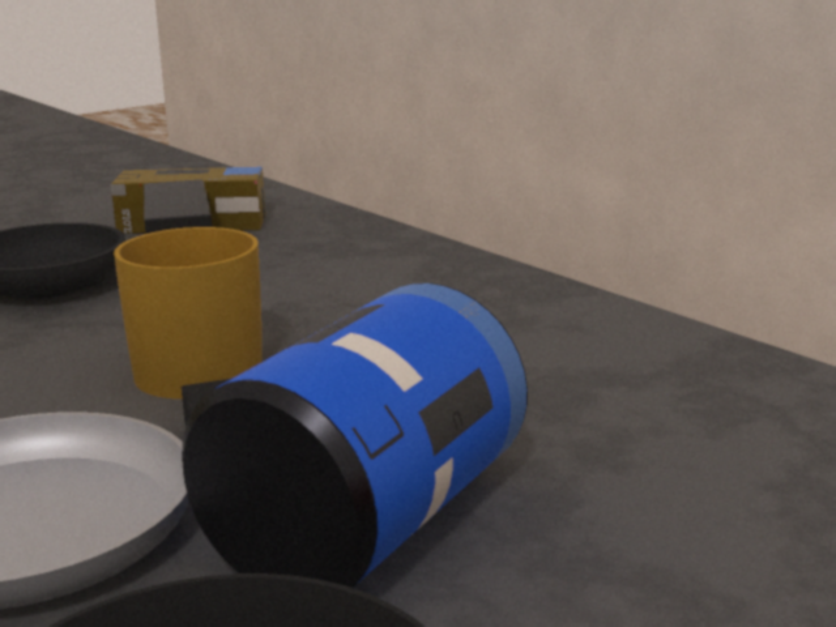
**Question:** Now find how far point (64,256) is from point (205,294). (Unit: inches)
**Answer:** 9.0 inches

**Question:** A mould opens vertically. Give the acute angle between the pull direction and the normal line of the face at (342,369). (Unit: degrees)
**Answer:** 19 deg

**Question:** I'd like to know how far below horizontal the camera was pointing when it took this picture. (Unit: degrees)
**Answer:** 20 deg

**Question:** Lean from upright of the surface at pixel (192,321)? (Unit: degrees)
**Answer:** 2 deg

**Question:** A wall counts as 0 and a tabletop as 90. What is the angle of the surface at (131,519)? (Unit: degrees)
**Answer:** 90 deg

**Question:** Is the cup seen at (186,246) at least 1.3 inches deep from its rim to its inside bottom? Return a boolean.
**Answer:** true

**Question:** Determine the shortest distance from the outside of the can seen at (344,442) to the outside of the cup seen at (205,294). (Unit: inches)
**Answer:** 3.1 inches

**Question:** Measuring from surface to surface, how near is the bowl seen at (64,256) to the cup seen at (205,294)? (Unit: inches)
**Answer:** 3.6 inches

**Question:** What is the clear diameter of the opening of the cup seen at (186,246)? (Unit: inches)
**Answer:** 2.3 inches

